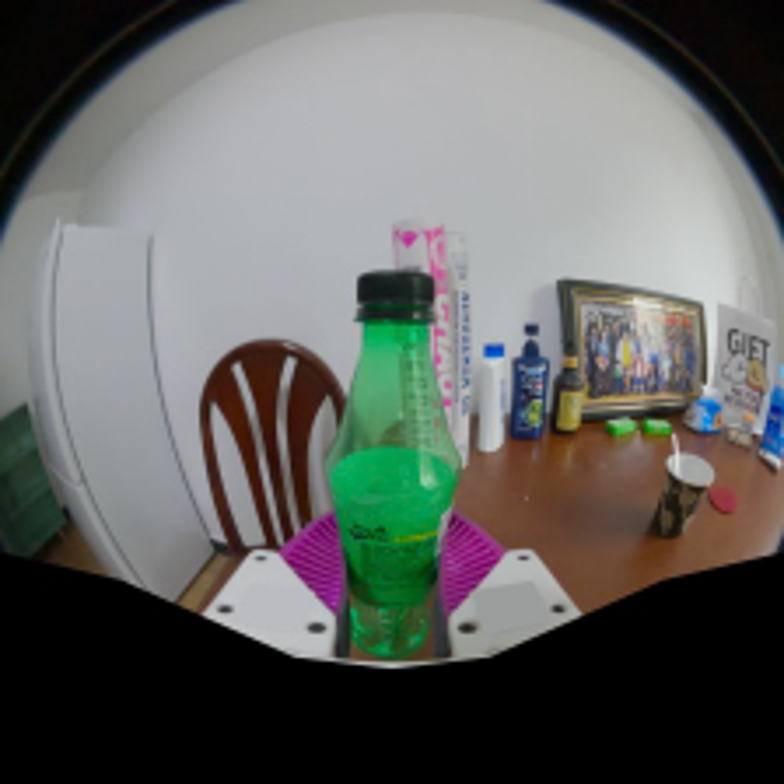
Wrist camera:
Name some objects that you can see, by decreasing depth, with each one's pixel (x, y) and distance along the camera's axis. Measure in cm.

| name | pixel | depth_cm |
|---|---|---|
| brown wooden chair | [243, 383] | 74.7 |
| brown glass bottle | [568, 393] | 58.4 |
| dark blue pump bottle | [530, 383] | 57.7 |
| small green box | [624, 425] | 56.6 |
| white bottle | [491, 400] | 55.6 |

